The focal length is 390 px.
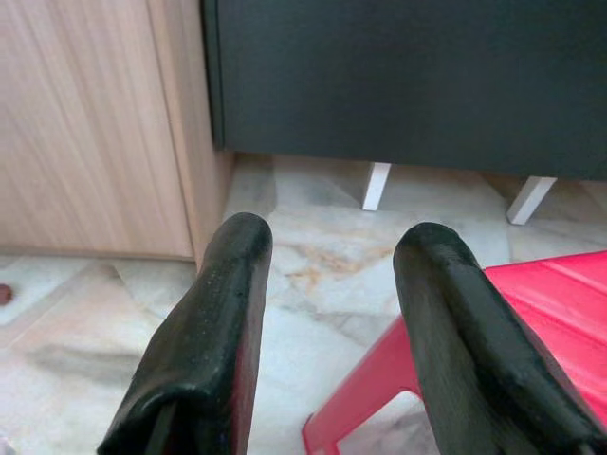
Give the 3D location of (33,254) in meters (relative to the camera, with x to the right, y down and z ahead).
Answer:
(-0.546, 0.053, 0.760)

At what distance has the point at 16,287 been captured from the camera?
729 millimetres

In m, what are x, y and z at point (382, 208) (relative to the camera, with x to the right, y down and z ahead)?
(0.195, -0.050, 0.991)

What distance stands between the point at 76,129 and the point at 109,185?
99 millimetres

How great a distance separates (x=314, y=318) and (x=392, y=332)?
0.423 metres

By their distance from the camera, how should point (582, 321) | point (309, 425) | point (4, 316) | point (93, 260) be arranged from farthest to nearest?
point (93, 260) > point (4, 316) > point (309, 425) > point (582, 321)

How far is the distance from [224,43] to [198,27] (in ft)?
0.147

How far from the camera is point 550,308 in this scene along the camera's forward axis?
282 mm

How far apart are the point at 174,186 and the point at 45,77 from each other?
0.681ft

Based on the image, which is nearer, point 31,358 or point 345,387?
point 345,387

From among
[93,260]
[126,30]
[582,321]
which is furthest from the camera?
[93,260]

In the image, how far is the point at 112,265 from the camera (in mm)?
784

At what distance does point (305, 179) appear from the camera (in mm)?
1034

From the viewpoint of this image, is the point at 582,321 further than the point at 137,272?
No

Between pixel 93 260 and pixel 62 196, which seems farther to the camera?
pixel 93 260

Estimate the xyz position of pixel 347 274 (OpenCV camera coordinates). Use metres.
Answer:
(0.088, 0.102, 0.836)

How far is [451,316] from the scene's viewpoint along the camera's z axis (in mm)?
69

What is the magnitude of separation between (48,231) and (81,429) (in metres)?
0.328

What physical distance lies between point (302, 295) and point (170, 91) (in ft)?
1.535

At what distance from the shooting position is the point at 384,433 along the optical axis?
0.619m

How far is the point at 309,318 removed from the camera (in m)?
0.752

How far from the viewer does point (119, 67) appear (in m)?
0.447

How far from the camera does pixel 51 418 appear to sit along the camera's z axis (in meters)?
0.589
